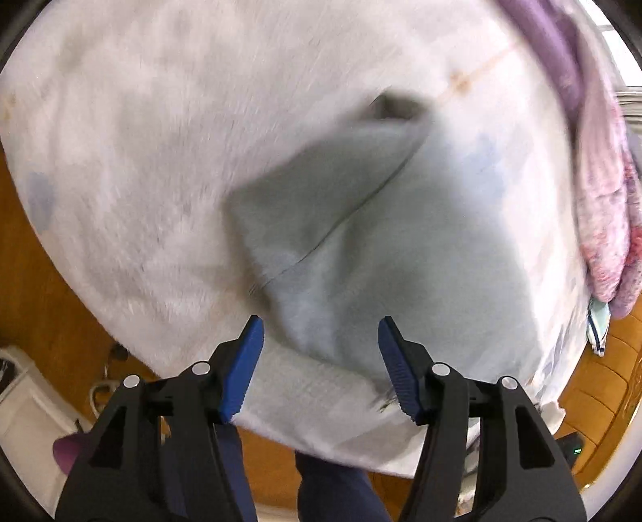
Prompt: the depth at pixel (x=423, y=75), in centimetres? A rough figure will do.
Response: around 20 centimetres

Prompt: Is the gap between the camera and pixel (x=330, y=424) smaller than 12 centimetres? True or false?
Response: false

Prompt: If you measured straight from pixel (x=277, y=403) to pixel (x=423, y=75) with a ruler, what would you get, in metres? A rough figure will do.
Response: around 0.38 metres

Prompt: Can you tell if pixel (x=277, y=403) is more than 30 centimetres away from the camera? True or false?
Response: false

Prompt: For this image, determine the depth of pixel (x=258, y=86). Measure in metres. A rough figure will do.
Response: around 0.17 metres

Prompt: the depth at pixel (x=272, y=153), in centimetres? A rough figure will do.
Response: around 18 centimetres

